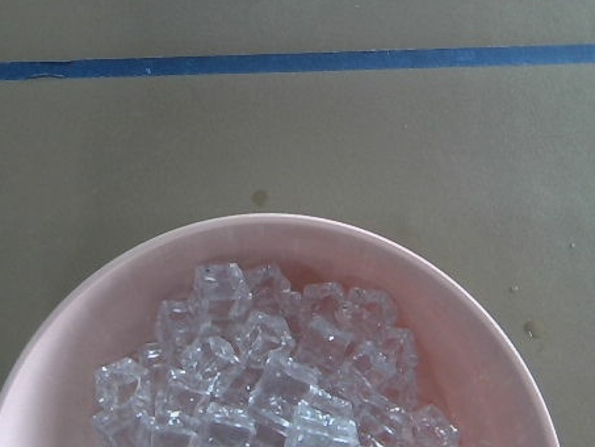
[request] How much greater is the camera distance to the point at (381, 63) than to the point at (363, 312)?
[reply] 5.4 centimetres.
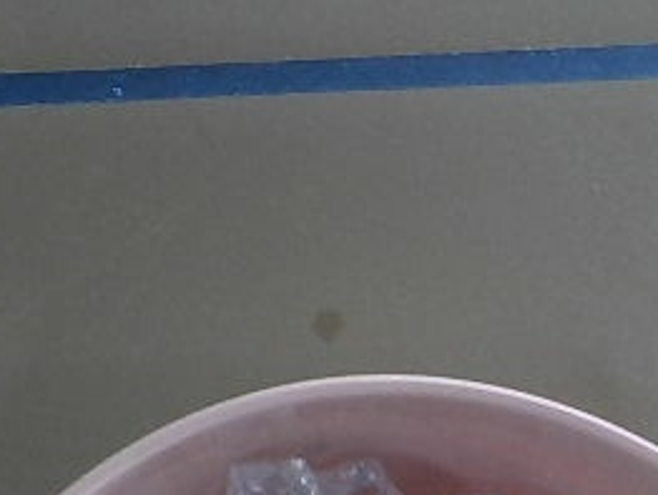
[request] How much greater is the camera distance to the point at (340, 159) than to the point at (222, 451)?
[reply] 9.4 centimetres.
